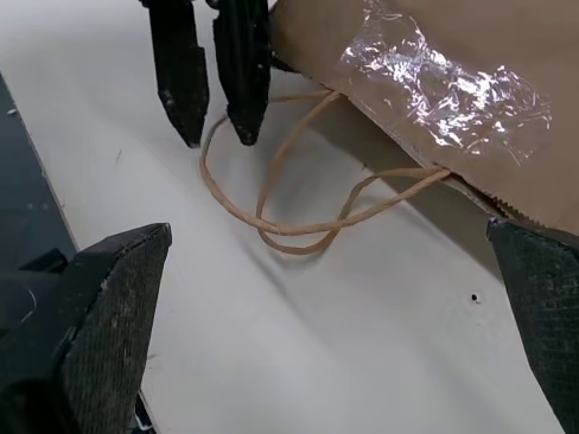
> is pixel (546,163) nearer to camera compared to pixel (24,305)
yes
> Which has the larger depth value, pixel (114,261) or pixel (339,174)?
pixel (339,174)
> i need the depth for pixel (261,329)
Use millimetres.
216 mm
> How far is pixel (75,129) from pixel (546,163), in millimetres?
263 mm
> pixel (464,176) vs pixel (75,129), which is further away
pixel (75,129)
> How much distance lies between pixel (464,176) and pixel (24,305), point to point, in millimetres?
363 mm
> how far is pixel (261,329) from pixel (339,174) in real life
Use millimetres.
93 mm
